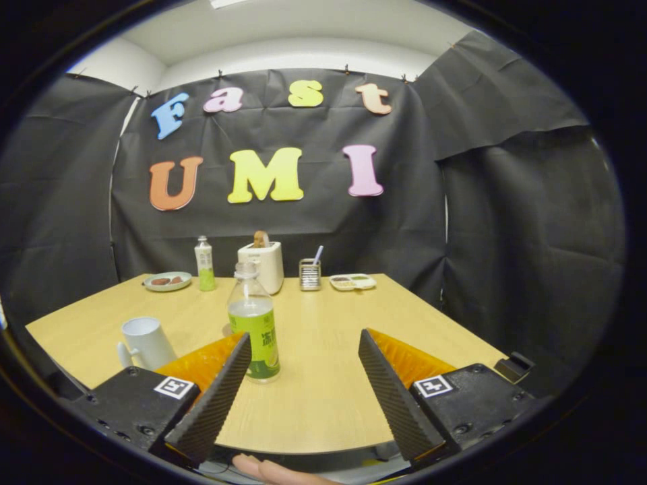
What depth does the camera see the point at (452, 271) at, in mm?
about 900 millimetres

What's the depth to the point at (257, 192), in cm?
about 92.8 centimetres

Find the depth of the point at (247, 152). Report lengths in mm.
about 918 millimetres

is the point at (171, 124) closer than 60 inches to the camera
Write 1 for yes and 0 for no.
1

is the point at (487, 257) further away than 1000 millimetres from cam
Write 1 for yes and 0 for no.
0

